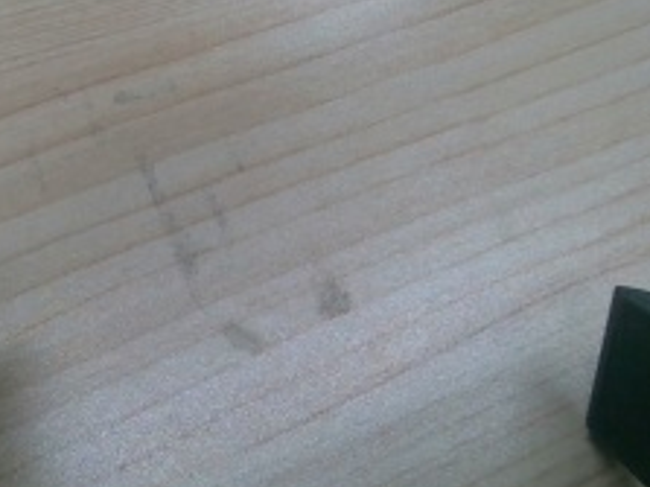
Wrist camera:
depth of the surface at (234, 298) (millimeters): 108
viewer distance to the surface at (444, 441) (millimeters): 102
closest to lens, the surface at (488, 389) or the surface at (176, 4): surface at (488, 389)
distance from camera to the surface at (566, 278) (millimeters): 119
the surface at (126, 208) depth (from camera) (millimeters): 112
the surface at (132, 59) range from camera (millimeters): 128
